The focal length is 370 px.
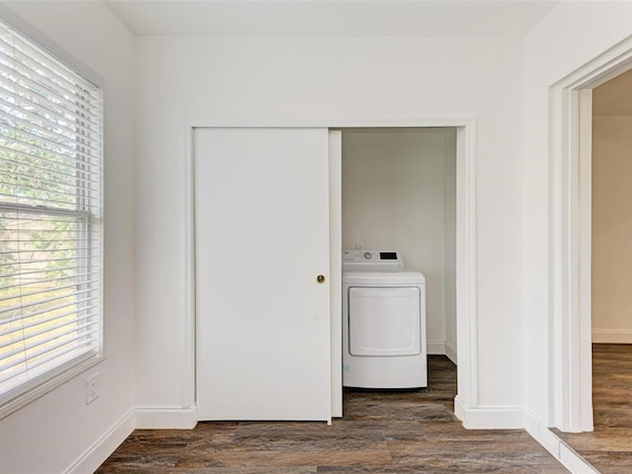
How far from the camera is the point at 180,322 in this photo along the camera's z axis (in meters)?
2.22

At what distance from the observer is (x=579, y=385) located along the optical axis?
201cm

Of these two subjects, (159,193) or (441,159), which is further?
(441,159)

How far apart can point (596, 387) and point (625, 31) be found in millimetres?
2293

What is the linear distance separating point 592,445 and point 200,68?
9.65 ft

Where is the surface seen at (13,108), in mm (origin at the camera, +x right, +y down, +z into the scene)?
(-1121, -476, 1370)

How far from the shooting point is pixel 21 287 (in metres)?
1.43

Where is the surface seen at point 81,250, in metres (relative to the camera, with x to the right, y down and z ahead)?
(-1.14, 0.07, 1.81)

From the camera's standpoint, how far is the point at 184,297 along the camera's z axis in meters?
2.22

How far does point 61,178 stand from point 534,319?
255 centimetres

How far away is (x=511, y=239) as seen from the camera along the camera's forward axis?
225 cm

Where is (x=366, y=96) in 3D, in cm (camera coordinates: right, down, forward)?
(30, -84, 224)

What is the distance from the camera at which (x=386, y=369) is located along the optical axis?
8.86 ft

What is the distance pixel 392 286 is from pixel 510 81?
1.50 m

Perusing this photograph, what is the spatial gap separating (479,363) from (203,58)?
246 centimetres

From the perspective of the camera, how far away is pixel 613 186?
12.3 ft

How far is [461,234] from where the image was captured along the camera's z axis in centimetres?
235

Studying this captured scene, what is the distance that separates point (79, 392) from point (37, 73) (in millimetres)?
1411

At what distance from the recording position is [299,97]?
2.23 meters

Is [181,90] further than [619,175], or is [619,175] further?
[619,175]

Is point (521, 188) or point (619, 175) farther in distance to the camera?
point (619, 175)
